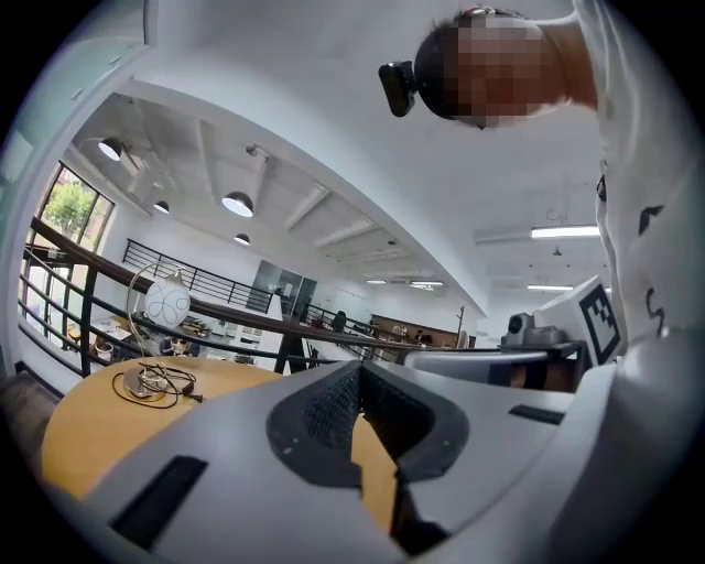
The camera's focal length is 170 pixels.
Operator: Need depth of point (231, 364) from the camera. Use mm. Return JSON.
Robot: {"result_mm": 677}
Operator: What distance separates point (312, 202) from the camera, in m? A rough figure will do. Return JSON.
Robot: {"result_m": 3.89}
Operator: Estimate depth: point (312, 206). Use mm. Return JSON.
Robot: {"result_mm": 4076}
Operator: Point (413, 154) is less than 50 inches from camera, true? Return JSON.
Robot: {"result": false}
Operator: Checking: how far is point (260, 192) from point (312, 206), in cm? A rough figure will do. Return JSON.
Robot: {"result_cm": 159}
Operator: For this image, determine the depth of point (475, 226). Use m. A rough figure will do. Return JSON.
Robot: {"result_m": 3.04}
